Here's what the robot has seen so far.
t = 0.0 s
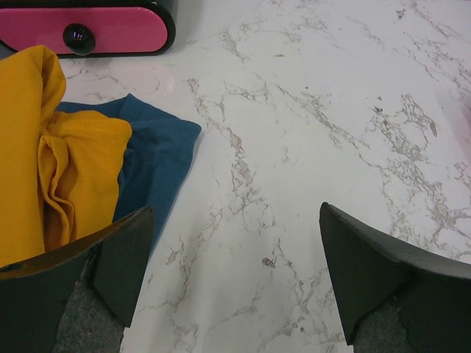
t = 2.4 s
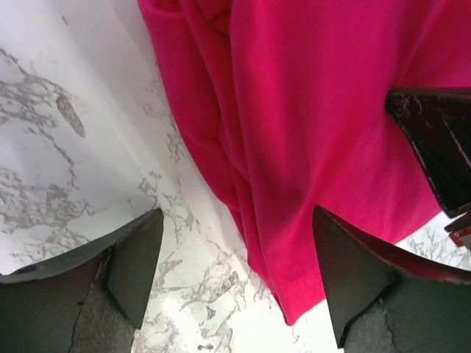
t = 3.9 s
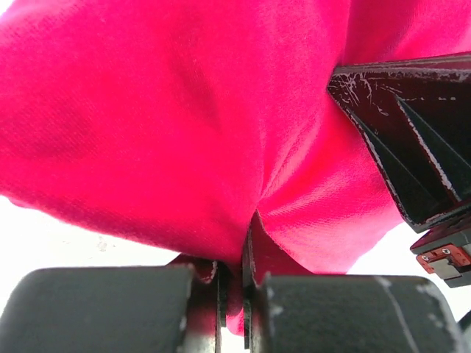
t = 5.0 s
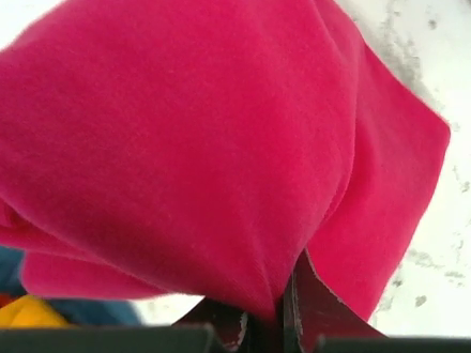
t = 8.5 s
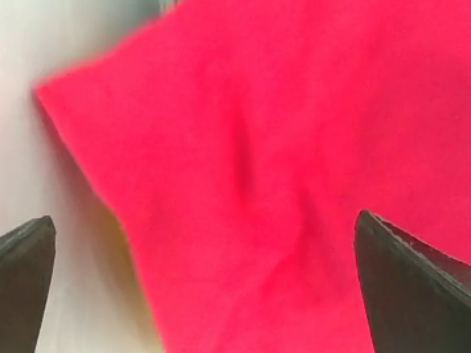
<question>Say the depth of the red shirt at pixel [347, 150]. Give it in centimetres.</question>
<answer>25.5 cm, roughly.</answer>
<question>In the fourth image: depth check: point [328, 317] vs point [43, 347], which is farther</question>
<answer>Point [328, 317], it's more distant.</answer>
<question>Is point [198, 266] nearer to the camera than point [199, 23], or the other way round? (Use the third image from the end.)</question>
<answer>Point [198, 266] is nearer.</answer>
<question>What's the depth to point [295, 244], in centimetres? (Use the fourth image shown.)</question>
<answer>10.8 cm or so.</answer>
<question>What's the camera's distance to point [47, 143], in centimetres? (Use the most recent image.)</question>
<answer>Point [47, 143] sits about 23.8 cm away.</answer>
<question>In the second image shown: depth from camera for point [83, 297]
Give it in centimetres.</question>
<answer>I'd say 7.3 cm.</answer>
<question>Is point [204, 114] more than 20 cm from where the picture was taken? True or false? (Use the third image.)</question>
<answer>False</answer>
